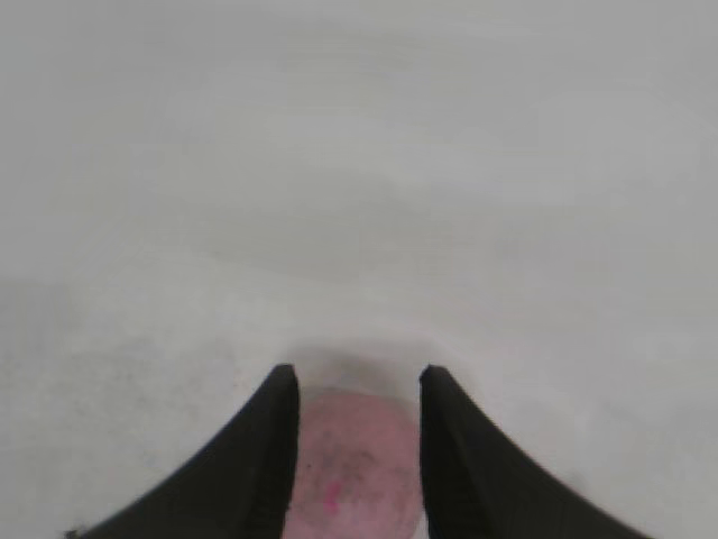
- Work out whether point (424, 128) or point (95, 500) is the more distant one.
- Looks like point (424, 128).
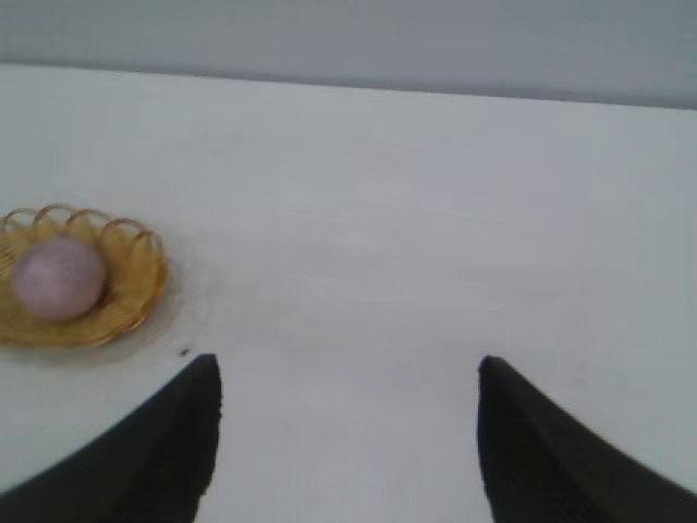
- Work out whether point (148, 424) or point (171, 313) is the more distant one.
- Looks like point (171, 313).
